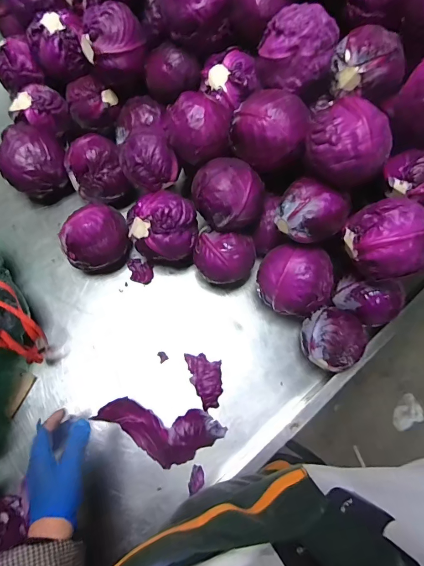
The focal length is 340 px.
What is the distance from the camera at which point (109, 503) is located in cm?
53.1

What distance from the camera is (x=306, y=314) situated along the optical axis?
55.3 centimetres

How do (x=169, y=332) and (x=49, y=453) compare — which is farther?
(x=169, y=332)

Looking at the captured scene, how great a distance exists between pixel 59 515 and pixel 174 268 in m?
0.397

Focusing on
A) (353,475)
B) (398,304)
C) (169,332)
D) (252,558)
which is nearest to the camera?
(252,558)

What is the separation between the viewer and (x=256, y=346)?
0.602 m

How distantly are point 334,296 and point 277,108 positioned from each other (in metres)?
0.305

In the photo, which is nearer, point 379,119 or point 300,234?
point 379,119

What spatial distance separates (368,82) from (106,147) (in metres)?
0.407

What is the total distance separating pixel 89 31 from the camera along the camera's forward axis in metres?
0.535

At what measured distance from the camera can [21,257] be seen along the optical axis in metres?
0.644

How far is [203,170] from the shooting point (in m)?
0.522

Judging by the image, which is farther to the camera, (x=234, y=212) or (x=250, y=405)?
(x=250, y=405)

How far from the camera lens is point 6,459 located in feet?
1.817

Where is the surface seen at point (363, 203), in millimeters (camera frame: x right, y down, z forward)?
(269, -141, 608)

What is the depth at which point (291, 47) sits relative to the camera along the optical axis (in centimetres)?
46.7

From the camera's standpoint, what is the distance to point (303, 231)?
0.494 metres

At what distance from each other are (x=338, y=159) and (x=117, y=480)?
570 millimetres

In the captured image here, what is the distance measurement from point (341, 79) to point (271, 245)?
25.4cm

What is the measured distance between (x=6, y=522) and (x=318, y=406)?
505 millimetres

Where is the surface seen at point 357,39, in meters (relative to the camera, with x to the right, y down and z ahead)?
(0.184, -0.308, 0.432)

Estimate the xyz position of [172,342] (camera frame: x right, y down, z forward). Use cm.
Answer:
(-7.0, 10.4, 59.5)

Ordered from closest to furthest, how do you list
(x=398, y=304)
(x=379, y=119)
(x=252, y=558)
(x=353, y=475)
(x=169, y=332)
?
1. (x=252, y=558)
2. (x=353, y=475)
3. (x=379, y=119)
4. (x=398, y=304)
5. (x=169, y=332)
